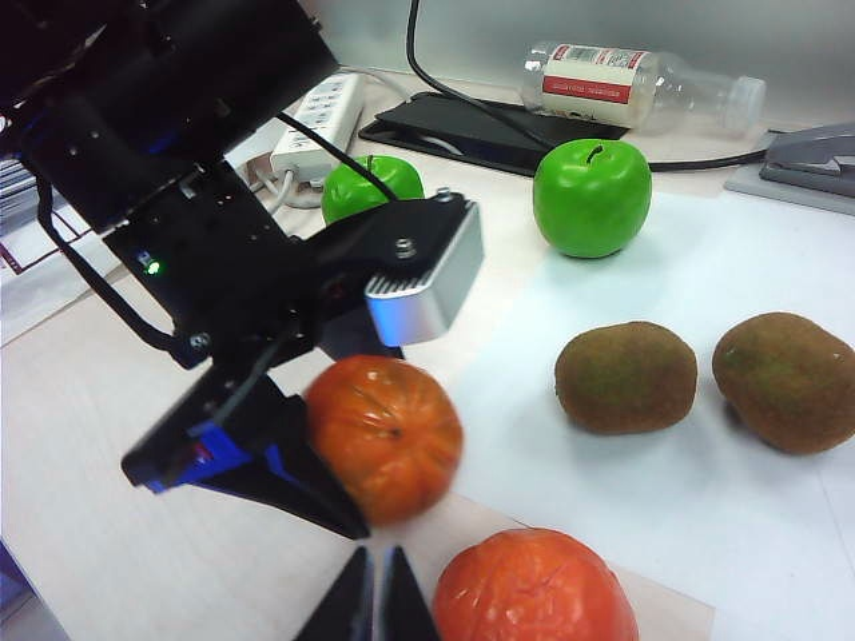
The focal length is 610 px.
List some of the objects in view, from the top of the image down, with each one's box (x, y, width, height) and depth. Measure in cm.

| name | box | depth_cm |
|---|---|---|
| clear plastic bottle | [521, 41, 244, 94] | 51.5 |
| white power strip | [270, 73, 95, 111] | 62.7 |
| gray stapler | [760, 123, 95, 75] | 42.7 |
| green apple | [533, 139, 119, 119] | 39.0 |
| brown kiwi | [712, 312, 143, 142] | 27.5 |
| brown kiwi | [554, 322, 143, 112] | 29.4 |

